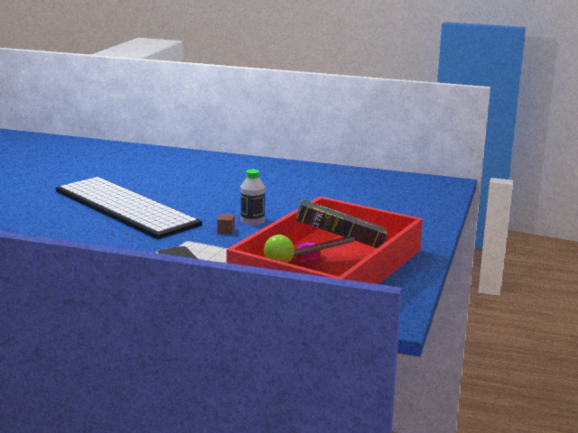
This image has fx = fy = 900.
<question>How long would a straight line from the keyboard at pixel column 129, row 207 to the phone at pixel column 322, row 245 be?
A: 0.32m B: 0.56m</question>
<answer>B</answer>
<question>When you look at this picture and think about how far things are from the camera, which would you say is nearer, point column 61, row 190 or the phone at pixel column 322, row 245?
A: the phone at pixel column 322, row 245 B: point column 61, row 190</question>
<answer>A</answer>
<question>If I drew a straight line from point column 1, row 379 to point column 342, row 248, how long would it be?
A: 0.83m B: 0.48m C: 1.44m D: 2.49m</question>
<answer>A</answer>
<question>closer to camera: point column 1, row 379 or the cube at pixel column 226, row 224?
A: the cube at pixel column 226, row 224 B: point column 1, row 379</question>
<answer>B</answer>
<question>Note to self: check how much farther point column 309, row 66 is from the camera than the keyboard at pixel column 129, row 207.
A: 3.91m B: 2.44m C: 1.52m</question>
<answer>B</answer>
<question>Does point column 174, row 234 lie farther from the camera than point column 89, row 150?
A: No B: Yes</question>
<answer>A</answer>
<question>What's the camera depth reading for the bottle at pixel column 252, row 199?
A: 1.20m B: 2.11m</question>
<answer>B</answer>
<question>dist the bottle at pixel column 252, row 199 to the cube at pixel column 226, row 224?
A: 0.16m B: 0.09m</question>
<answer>B</answer>
